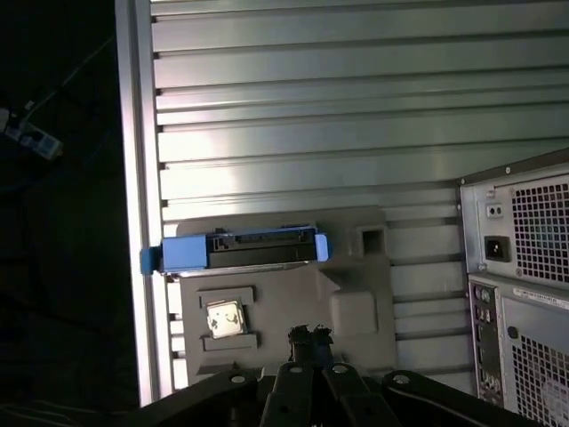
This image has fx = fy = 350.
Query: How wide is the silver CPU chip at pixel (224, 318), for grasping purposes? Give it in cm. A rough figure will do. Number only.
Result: 3
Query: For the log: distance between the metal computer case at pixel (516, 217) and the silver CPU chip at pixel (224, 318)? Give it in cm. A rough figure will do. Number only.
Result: 29
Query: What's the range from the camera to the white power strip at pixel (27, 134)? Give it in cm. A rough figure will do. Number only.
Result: 114
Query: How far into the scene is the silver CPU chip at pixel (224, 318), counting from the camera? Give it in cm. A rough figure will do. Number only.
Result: 35
